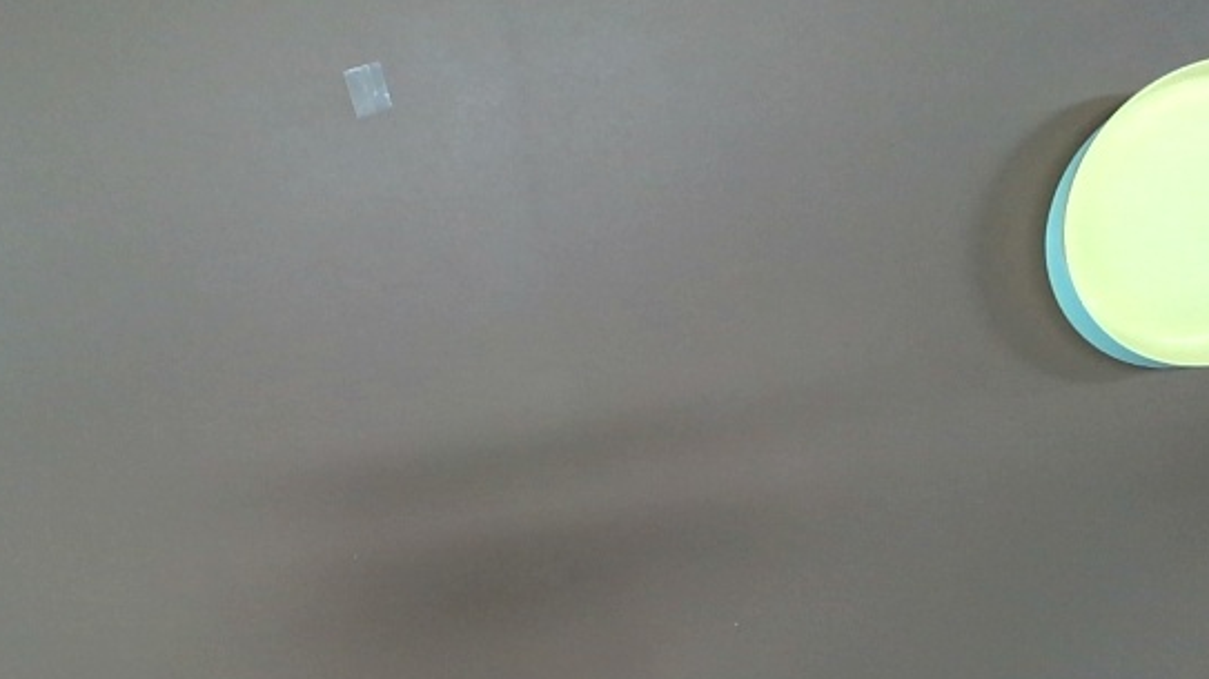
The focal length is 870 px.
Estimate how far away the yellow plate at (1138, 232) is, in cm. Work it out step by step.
Actual span ≈ 16.2 cm
Opposite edges: (1139, 92), (1139, 352)
Span in pixels = 352 − 92 = 260 px
Distance from the camera = focal length × actual span ÷ span in pixels = 870 × 16.2 ÷ 260 = 54.2 cm
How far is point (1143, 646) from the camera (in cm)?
61.5
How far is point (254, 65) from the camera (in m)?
0.545
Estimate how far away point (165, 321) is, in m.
0.577
